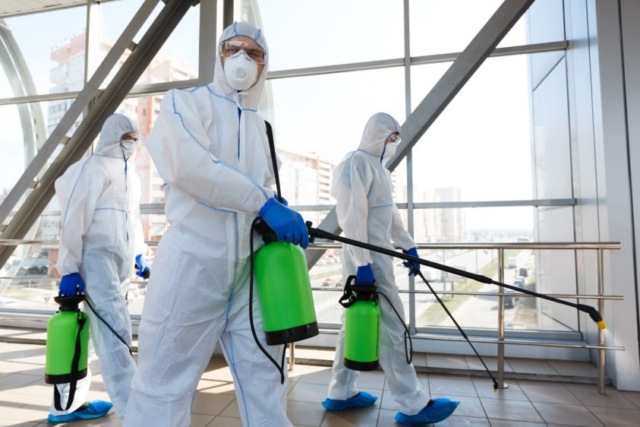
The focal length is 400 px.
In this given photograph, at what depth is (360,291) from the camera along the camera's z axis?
1.84m

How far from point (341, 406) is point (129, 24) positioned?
9.65 ft

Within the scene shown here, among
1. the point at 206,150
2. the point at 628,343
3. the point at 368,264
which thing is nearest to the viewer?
the point at 206,150

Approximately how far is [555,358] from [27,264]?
15.5 ft

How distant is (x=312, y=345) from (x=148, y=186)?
1.98 metres

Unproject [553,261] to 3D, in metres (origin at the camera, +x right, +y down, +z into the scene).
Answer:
(1.67, 0.35, 2.89)

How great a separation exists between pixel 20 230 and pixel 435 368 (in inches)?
130

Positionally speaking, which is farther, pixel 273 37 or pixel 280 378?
pixel 273 37

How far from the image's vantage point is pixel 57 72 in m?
3.96

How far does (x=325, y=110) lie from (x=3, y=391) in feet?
9.07

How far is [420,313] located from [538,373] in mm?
867

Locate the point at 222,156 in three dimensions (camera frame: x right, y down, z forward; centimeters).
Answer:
(-26, -15, 108)

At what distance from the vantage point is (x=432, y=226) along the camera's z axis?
9.98ft

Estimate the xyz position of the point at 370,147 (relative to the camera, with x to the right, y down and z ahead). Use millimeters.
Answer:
(257, -332, 2033)

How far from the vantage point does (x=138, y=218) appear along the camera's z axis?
213 centimetres

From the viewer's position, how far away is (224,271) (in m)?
1.01

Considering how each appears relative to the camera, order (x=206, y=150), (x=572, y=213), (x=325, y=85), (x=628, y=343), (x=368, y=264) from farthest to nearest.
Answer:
(x=325, y=85), (x=572, y=213), (x=628, y=343), (x=368, y=264), (x=206, y=150)

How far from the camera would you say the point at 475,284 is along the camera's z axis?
3.09m

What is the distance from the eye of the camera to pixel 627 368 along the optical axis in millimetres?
2232

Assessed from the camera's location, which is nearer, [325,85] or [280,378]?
[280,378]

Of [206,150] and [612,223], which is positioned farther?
[612,223]

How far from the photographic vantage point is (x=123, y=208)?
198cm

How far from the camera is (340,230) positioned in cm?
264
